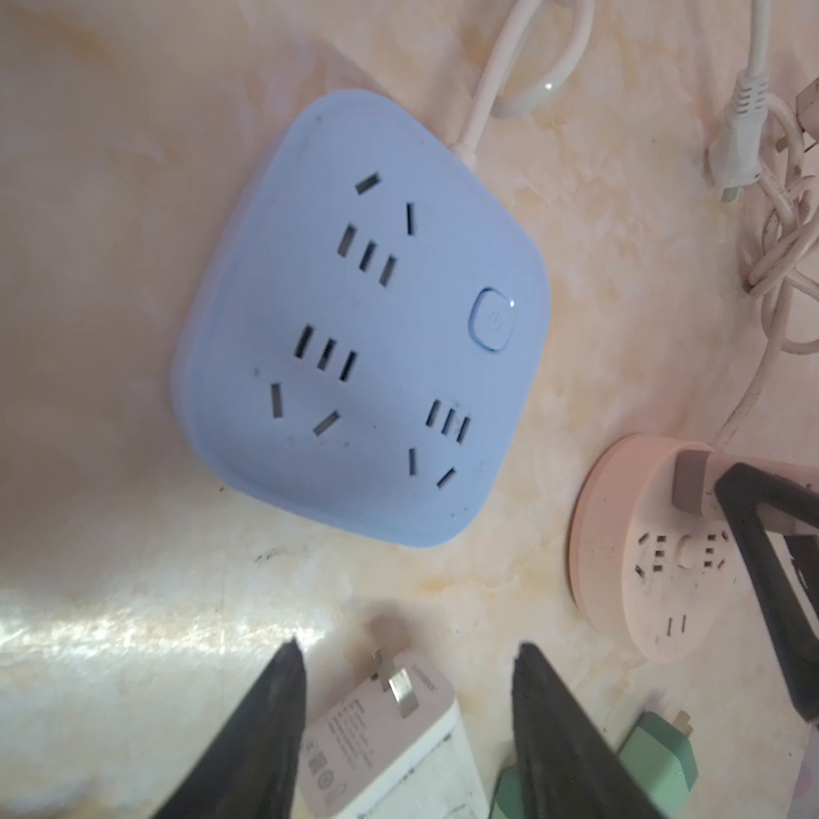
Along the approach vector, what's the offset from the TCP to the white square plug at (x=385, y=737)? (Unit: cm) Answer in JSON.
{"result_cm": 2.3}
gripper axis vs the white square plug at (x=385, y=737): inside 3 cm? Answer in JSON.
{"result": false}
